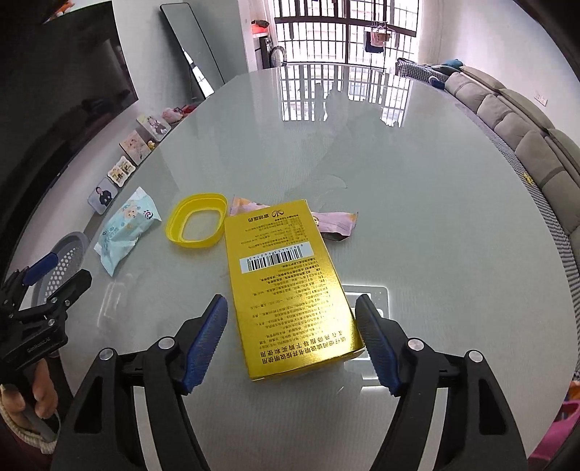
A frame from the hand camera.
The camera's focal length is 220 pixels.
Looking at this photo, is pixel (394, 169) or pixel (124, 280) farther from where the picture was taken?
Pixel (394, 169)
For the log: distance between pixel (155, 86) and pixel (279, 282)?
183.1 cm
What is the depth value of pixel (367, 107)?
42.8 cm
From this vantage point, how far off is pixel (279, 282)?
12.4 cm
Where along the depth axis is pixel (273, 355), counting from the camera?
10.2 cm
